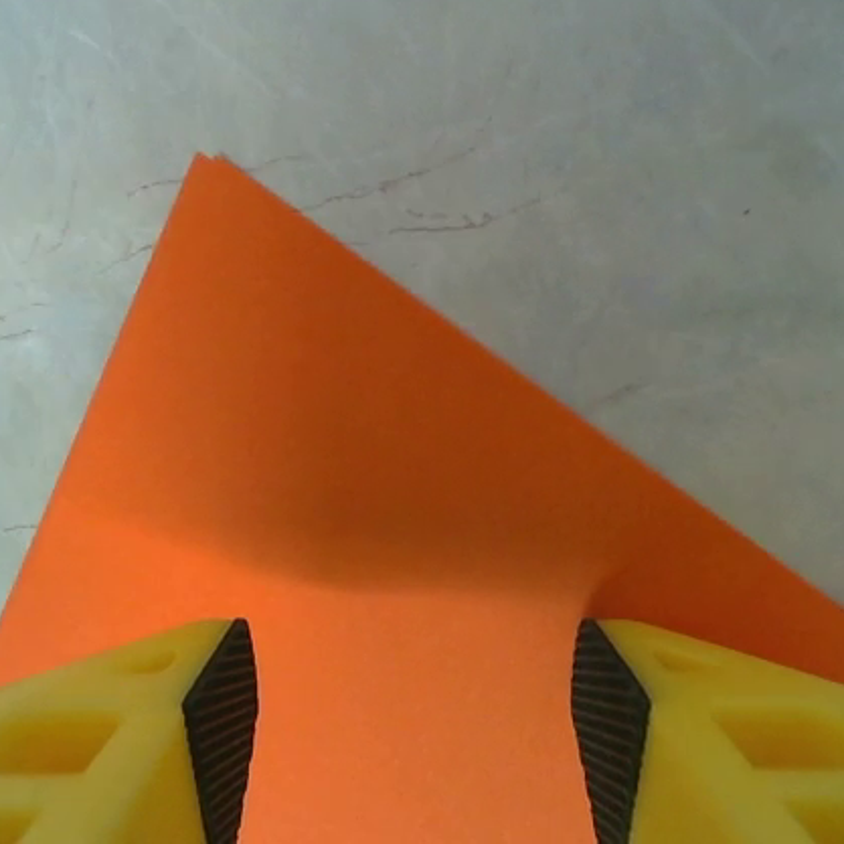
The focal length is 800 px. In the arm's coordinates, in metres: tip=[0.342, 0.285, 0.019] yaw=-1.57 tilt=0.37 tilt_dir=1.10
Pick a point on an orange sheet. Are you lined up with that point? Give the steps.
Orange sheet: at (300, 458)
Where the gripper would land: (432, 625)
Offset right in the image ~ -0.016 m
Offset up in the image ~ 0.021 m
Image right, in the arm's axes = (cos(yaw), sin(yaw)) = (cos(-1.57), sin(-1.57)) = (0.001, -1.000)
Image up, in the arm's axes = (-sin(yaw), cos(yaw)) = (1.000, 0.001)
Move = offset right * image right + offset up * image up = -0.016 * (0.001, -1.000) + 0.021 * (1.000, 0.001) = (0.021, 0.016) m
Goal = tip + move = (0.342, 0.285) + (0.021, 0.016) = (0.363, 0.301) m
Distance to move = sqrt(0.021**2 + 0.016**2) = 0.026 m
Lined up (within 0.02 m)? 0.026 >= 0.02, so no
